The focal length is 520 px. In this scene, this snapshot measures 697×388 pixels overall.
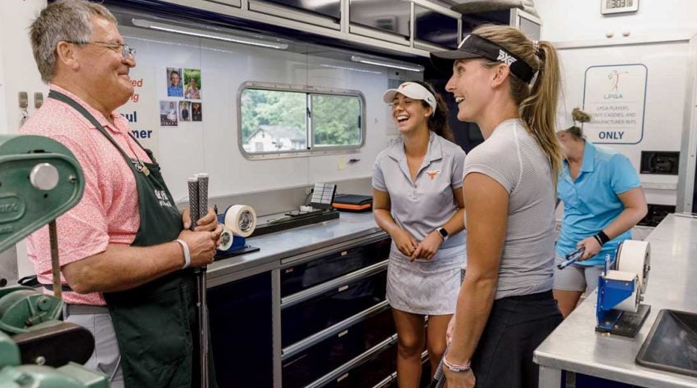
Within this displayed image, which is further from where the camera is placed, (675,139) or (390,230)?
(675,139)

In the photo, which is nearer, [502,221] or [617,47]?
[502,221]

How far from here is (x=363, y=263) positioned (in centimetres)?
328

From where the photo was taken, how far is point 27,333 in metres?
0.79

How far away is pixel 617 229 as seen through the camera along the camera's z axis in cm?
292

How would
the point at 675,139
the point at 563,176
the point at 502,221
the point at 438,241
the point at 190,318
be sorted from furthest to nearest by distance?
1. the point at 675,139
2. the point at 563,176
3. the point at 438,241
4. the point at 190,318
5. the point at 502,221

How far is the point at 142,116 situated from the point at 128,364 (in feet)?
5.39

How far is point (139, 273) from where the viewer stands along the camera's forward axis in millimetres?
1629

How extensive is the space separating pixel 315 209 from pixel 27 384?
3077 mm

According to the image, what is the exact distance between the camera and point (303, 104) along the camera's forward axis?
3.96 metres

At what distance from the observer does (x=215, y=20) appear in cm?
273

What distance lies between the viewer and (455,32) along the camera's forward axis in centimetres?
470

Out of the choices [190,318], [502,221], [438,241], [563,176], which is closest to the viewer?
[502,221]

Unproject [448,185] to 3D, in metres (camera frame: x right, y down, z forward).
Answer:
(0.54, -0.05, 2.78)

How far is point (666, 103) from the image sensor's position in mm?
4630

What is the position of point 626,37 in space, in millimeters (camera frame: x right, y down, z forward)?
(2630, -1485, 4731)

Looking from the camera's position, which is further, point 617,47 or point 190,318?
point 617,47

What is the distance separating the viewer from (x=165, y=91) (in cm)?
306

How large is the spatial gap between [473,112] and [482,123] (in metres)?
0.05

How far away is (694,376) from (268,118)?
300 cm

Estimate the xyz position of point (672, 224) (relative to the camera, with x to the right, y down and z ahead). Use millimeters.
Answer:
(2228, 212, 3447)

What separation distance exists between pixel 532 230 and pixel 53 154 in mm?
1342

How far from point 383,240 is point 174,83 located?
1617 mm
